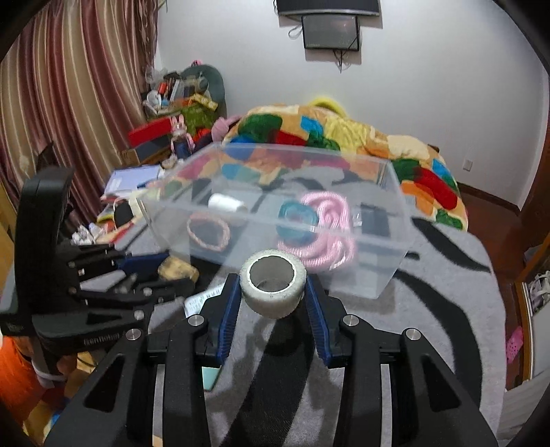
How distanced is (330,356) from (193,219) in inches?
6.18

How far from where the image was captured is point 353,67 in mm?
1115

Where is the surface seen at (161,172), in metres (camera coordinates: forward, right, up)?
(0.848, -0.490, 0.253)

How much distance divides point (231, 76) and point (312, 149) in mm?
1731

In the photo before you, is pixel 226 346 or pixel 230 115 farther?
pixel 230 115

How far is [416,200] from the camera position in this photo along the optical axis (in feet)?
1.425

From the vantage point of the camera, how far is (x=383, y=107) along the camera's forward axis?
1.235 metres

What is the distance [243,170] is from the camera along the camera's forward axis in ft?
1.024

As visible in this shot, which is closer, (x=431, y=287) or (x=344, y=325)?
(x=344, y=325)

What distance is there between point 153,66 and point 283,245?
235.3 cm

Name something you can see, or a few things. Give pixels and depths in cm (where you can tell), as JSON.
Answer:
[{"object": "white tape roll", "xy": [273, 287]}, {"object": "braided pink bracelet", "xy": [208, 232]}, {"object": "white bottle", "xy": [225, 203], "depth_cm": 25.3}, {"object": "clear plastic box", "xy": [371, 270]}, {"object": "teal ring", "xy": [297, 220]}, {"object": "tan wooden block", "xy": [177, 270], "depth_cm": 18.5}]

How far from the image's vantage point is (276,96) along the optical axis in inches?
58.70

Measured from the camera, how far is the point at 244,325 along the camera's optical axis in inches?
6.41

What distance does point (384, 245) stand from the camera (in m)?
0.128

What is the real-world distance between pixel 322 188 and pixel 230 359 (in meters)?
0.239

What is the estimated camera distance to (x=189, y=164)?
0.255m

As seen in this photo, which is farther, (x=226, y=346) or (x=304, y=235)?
(x=304, y=235)

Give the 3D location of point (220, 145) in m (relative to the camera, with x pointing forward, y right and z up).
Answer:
(0.296, -0.074, 0.124)
